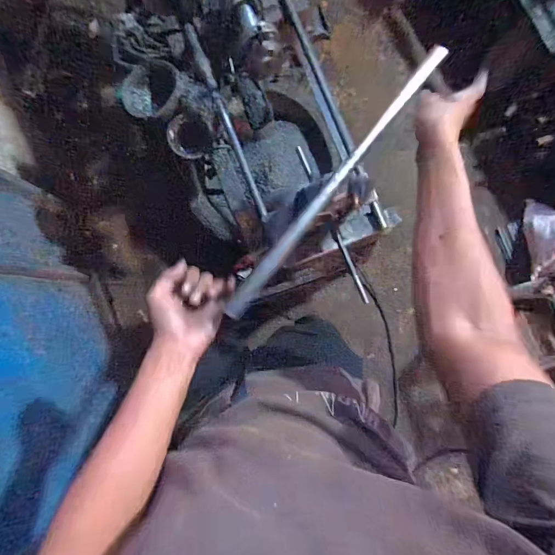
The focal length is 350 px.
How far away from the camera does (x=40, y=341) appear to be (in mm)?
879

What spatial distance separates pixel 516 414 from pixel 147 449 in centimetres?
34.4

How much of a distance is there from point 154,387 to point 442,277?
0.339 metres

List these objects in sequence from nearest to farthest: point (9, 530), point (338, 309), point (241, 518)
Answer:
point (241, 518) < point (9, 530) < point (338, 309)

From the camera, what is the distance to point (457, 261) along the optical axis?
36.1cm

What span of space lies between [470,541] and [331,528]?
3.52 inches

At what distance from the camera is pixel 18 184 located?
1001 mm

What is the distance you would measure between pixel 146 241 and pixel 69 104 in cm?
65.6

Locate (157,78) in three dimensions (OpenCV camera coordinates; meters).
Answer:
(-0.255, -0.424, 0.742)

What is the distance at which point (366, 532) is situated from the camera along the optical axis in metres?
0.241

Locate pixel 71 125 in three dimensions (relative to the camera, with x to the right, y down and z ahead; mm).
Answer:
(-832, -615, 1407)

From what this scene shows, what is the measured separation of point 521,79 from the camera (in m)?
1.297

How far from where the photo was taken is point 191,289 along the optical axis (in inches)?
17.68

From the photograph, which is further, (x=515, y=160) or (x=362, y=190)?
(x=515, y=160)

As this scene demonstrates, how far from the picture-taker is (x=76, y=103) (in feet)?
4.732

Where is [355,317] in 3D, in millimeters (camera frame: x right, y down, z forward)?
(285, 148, 1279)

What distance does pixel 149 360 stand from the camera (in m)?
0.409

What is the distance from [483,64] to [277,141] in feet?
3.227

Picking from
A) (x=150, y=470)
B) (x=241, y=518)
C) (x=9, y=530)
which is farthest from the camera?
(x=9, y=530)

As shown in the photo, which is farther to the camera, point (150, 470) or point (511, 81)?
point (511, 81)

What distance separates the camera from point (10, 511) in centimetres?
62.0

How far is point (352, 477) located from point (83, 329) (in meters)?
1.024
